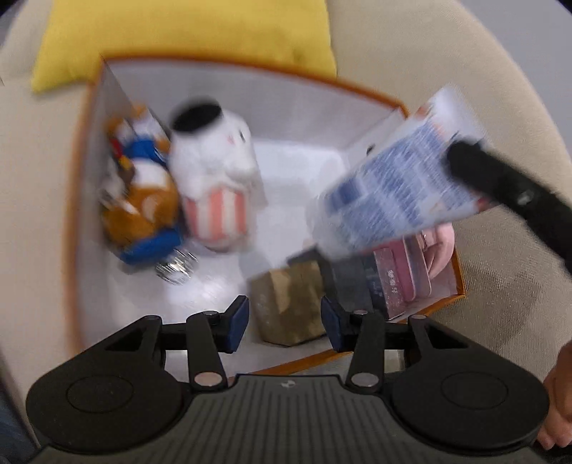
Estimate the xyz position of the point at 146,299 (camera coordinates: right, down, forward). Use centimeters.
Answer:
(-10.9, 4.5, 18.0)

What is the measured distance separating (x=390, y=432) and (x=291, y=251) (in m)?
0.209

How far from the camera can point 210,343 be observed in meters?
0.079

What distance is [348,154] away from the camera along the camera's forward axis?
324 millimetres

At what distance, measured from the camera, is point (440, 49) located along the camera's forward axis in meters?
0.237

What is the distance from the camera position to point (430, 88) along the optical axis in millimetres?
259

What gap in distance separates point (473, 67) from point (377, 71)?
0.443 feet

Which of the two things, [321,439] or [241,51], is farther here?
[241,51]

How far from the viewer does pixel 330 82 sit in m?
0.224

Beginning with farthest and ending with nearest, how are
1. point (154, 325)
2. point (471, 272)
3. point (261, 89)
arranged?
point (471, 272), point (261, 89), point (154, 325)

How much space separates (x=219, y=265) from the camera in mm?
215

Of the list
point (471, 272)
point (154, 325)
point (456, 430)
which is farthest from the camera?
point (471, 272)

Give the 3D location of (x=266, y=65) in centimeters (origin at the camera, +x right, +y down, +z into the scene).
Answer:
(-1.9, -14.4, 18.7)

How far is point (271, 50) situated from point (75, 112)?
0.254 metres

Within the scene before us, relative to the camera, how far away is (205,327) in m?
0.089

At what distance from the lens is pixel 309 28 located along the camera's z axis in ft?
0.937

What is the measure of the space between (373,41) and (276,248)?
323 millimetres

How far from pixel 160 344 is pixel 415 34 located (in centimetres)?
41.8

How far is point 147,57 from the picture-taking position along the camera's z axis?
0.138 metres

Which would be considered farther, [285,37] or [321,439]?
[285,37]

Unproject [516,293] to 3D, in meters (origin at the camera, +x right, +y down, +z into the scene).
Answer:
(0.259, 0.062, 0.220)

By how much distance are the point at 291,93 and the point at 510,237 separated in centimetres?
28.1

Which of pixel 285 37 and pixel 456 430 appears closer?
pixel 456 430
